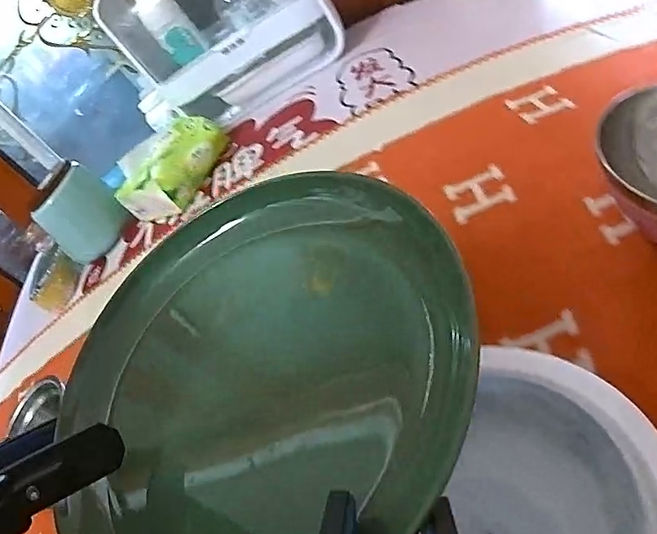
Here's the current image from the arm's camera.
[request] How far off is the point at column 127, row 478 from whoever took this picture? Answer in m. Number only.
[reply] 0.168
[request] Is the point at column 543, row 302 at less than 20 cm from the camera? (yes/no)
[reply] no
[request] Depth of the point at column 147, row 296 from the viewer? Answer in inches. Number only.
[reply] 8.3
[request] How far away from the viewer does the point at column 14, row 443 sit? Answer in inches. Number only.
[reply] 6.9
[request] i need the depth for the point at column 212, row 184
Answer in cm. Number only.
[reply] 60.4
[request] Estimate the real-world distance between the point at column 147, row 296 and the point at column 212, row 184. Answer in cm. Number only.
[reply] 41.6
